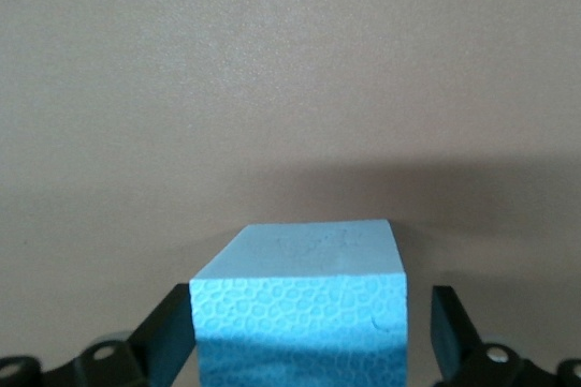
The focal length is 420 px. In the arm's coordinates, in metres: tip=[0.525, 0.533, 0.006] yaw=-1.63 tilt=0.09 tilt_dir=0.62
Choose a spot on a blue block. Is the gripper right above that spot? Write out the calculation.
Blue block: at (302, 316)
Going straight down, the gripper lands at: (319, 296)
Offset right in the picture ≈ 0.002 m
Offset up in the picture ≈ 0.016 m (measured in the arm's xy plane; from this camera angle, the point appears below the landing spot)
Picture right, in the arm's axes = (cos(yaw), sin(yaw)) = (cos(-1.63), sin(-1.63)) = (-0.059, -0.998)
Picture up, in the arm's axes = (-sin(yaw), cos(yaw)) = (0.998, -0.059)
Move = offset right × picture right + offset up × picture up = 0.002 × (-0.059, -0.998) + 0.016 × (0.998, -0.059) = (0.016, -0.003) m
Goal = tip + move = (0.525, 0.533) + (0.016, -0.003) = (0.541, 0.530) m
Distance to move = √(0.016² + (-0.003)²) = 0.016 m
Lined up (within 0.02 m)? 0.016 < 0.02, so yes
